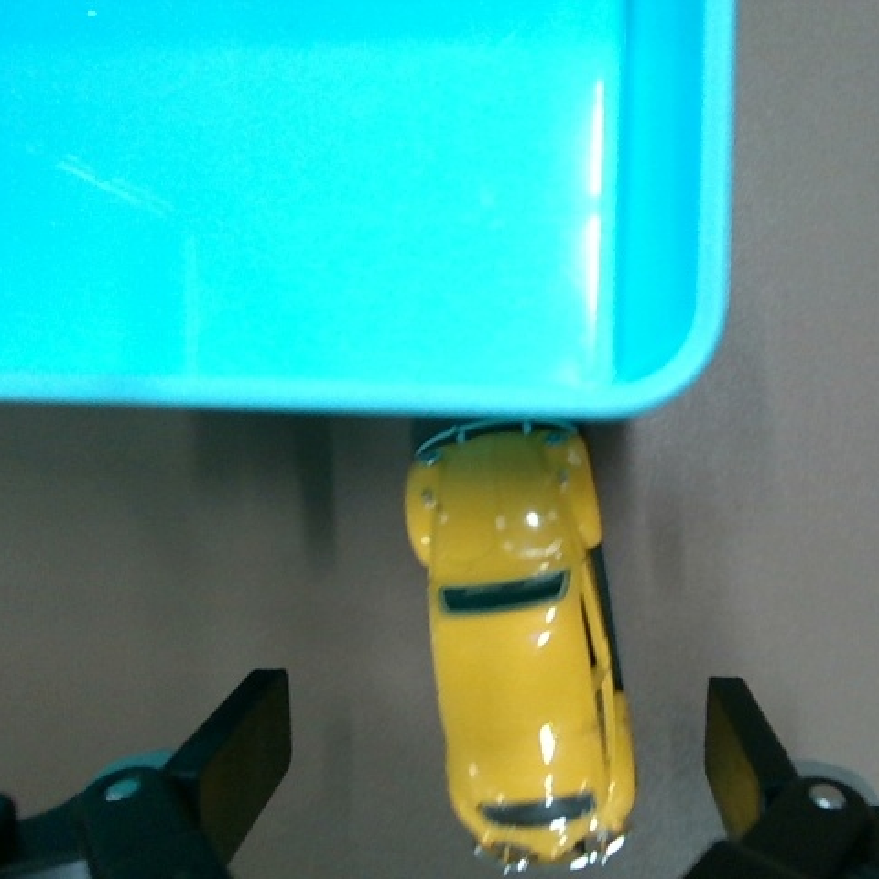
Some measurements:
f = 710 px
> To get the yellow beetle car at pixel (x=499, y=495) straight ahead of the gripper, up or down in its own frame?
Up.
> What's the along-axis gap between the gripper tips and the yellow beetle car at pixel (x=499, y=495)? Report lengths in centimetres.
0.6 centimetres.
